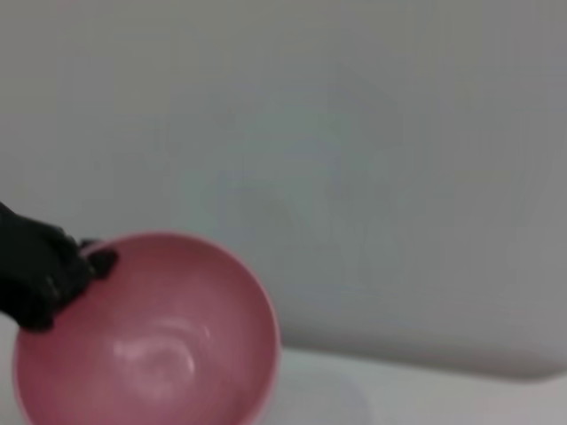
Compute the depth of the spot at pixel (389, 408) in camera coordinates. (Unit: cm) No need to be exact. Reply in plain English.
Answer:
The spot at pixel (389, 408) sits about 47 cm away.
Camera-to-spot at pixel (408, 318) range (cm)? No need to be exact. Reply in plain English.
Answer:
About 49 cm from the camera.
Between the spot at pixel (27, 120) and the spot at pixel (381, 179), what's the distance (cm)? No need to be exact. Reply in plain English.
Answer:
Around 33 cm.
